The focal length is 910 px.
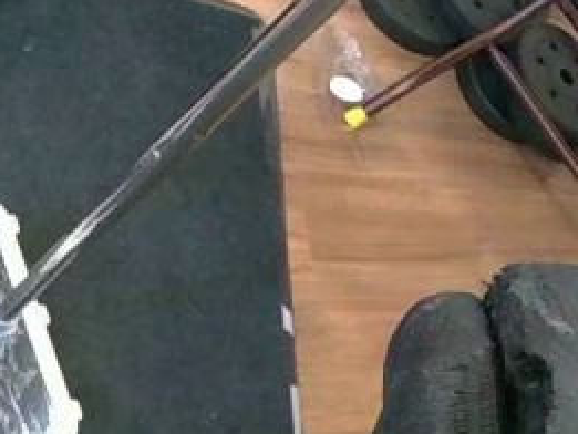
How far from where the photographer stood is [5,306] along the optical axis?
0.738 meters

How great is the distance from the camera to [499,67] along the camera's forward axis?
115.8 cm

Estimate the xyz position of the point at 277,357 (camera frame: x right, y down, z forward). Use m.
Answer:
(-0.008, 0.148, 0.977)

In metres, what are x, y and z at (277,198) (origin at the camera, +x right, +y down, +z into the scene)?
(-0.009, -0.023, 1.039)

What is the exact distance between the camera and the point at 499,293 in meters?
0.091

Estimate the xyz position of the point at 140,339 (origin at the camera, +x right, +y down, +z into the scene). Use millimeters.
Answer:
(-137, 116, 902)

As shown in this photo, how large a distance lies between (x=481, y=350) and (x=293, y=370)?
0.916 meters

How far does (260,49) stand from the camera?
1.569 feet

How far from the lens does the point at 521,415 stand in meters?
0.072

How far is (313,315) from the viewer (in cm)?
102.3

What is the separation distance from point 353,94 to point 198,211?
0.905 ft

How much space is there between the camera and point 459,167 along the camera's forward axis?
1218 millimetres

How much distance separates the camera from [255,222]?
101.3 centimetres

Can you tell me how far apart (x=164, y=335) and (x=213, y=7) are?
39.7 cm

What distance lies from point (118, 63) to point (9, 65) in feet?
0.367

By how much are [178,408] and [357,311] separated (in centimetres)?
25.2

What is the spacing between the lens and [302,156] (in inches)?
42.60

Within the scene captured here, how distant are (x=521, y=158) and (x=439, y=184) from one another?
182mm
